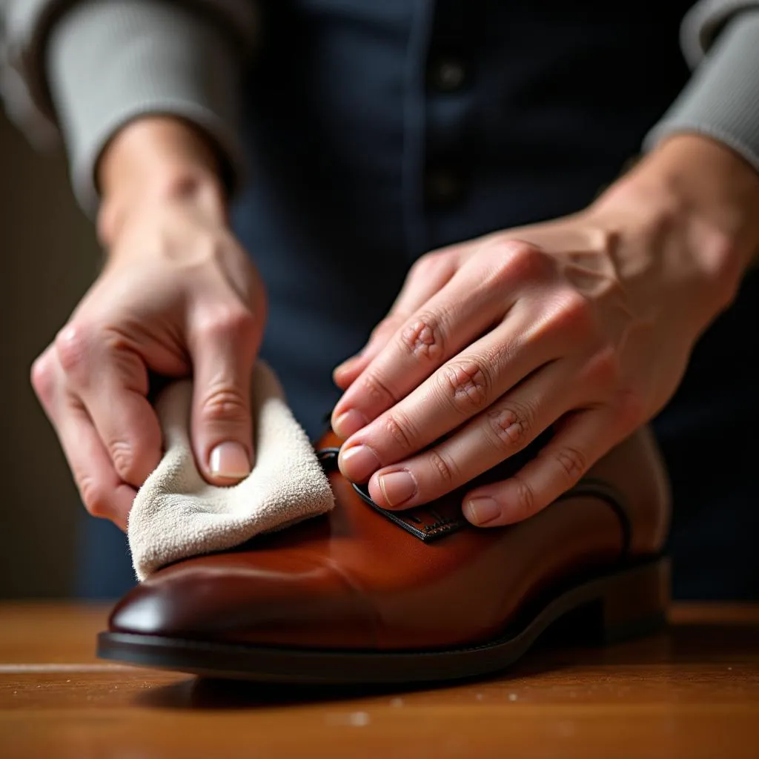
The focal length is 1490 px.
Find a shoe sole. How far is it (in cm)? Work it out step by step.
Location: (320, 666)
Opposite edges: (101, 657), (666, 607)
Span in pixels = sqrt((666 - 101)^2 + (657 - 607)^2) = 567 px
Real span ≈ 25.2 cm
Distance from the camera = focal length * real span / span in pixels = 1490 * 25.2 / 567 = 66.2 cm
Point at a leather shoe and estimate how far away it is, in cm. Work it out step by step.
Location: (412, 582)
Opposite edges: (102, 637), (663, 542)
Span in pixels = sqrt((663 - 102)^2 + (637 - 542)^2) = 569 px
Real span ≈ 25.9 cm
Distance from the camera = focal length * real span / span in pixels = 1490 * 25.9 / 569 = 67.8 cm
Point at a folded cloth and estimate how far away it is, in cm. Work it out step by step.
Location: (232, 508)
Opposite edges: (129, 542), (305, 433)
Span in pixels = sqrt((305 - 129)^2 + (542 - 433)^2) = 207 px
Real span ≈ 9.6 cm
Distance from the camera = focal length * real span / span in pixels = 1490 * 9.6 / 207 = 69.1 cm
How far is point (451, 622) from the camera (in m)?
0.675
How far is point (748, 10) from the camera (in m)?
0.891
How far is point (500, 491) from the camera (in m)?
0.725
